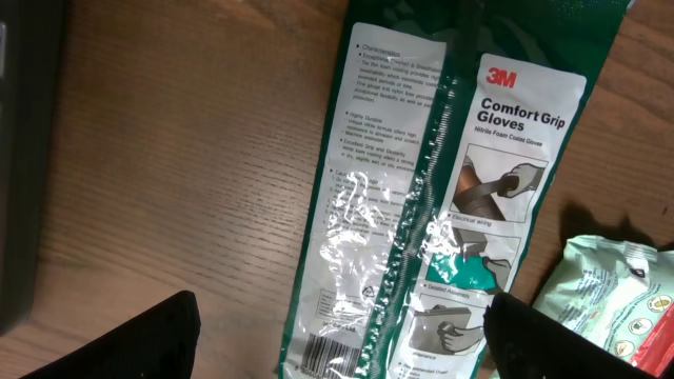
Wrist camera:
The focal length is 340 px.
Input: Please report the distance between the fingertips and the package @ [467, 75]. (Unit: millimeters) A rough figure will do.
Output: It's 142 mm.
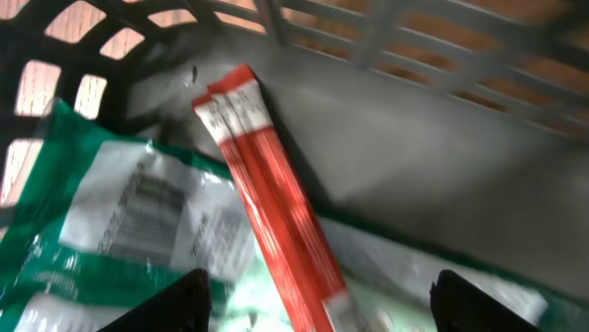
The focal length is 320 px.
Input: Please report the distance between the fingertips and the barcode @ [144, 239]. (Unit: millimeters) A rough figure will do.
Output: It's 92 mm.
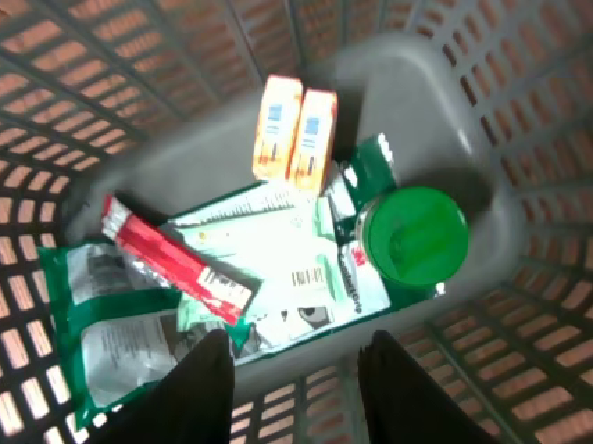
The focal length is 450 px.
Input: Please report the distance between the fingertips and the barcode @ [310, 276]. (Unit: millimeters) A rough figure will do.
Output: It's 253 mm.
